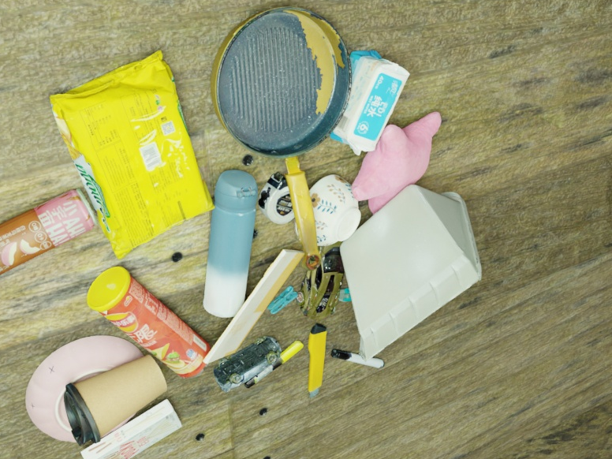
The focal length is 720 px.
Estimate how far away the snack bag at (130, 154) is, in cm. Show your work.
Opposite edges: (104, 74), (168, 229)
Real size across the view ≈ 21.6 cm
Apparent size = √((168 - 104)² + (229 - 74)²) = 168 px
Depth = focal length × real size / apparent size = 720 × 21.6 / 168 = 92.6 cm
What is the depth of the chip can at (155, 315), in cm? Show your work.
Opposite edges: (96, 277), (201, 371)
Real size across the view ≈ 20.7 cm
Apparent size = √((201 - 96)² + (371 - 277)²) = 141 px
Depth = focal length × real size / apparent size = 720 × 20.7 / 141 = 105.7 cm
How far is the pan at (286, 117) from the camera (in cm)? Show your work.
Opposite edges: (344, 44), (305, 266)
Real size across the view ≈ 30.8 cm
Apparent size = √((344 - 305)² + (266 - 44)²) = 225 px
Depth = focal length × real size / apparent size = 720 × 30.8 / 225 = 98.6 cm
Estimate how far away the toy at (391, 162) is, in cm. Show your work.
Opposite edges: (439, 113), (370, 211)
Real size across the view ≈ 18.4 cm
Apparent size = √((439 - 370)² + (211 - 113)²) = 120 px
Depth = focal length × real size / apparent size = 720 × 18.4 / 120 = 110.4 cm
